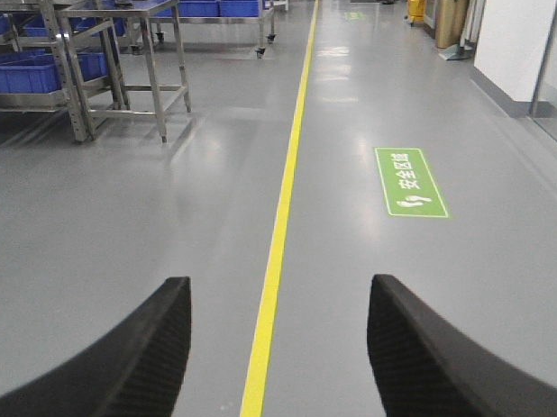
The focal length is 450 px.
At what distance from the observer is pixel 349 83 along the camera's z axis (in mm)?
3844

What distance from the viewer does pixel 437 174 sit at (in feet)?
7.43

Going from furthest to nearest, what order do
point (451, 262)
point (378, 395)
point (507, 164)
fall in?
point (507, 164), point (451, 262), point (378, 395)

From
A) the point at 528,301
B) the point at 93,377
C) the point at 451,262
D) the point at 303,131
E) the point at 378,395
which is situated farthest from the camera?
the point at 303,131

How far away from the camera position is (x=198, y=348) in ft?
4.71

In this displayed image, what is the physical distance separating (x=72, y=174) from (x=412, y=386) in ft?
8.69

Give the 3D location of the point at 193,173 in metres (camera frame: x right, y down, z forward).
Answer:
(-0.469, -0.194, 2.450)

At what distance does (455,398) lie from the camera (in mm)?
71

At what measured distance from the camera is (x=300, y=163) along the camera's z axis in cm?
239.1

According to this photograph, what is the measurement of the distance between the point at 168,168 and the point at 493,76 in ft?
8.37

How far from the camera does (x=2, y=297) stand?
1641 mm

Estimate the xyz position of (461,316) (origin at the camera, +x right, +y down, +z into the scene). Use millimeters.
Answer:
(625, 369, 1540)

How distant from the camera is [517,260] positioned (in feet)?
5.38

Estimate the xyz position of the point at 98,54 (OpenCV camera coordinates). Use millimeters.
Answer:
(-1246, -1072, 3089)

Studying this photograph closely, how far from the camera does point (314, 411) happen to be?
124.9 centimetres

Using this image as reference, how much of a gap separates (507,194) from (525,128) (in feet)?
3.22

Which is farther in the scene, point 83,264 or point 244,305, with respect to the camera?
point 83,264

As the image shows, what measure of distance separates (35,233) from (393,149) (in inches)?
73.10

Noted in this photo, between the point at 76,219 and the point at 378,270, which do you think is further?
the point at 76,219

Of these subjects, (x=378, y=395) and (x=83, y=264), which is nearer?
(x=378, y=395)

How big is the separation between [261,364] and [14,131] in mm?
2553

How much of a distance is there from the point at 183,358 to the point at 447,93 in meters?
3.83

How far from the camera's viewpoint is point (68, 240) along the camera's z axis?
1927mm
